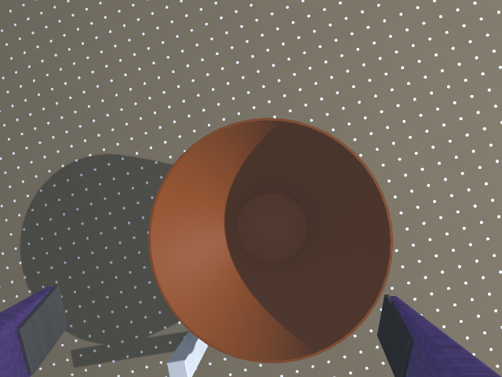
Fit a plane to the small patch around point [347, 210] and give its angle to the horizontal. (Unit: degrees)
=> 58
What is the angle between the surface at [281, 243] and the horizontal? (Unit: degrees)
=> 0
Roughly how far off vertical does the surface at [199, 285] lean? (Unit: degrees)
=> 32
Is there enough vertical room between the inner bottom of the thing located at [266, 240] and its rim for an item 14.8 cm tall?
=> no
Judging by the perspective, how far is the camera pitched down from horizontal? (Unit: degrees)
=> 84
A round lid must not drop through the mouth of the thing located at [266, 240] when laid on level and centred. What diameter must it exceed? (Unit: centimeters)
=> 19.6
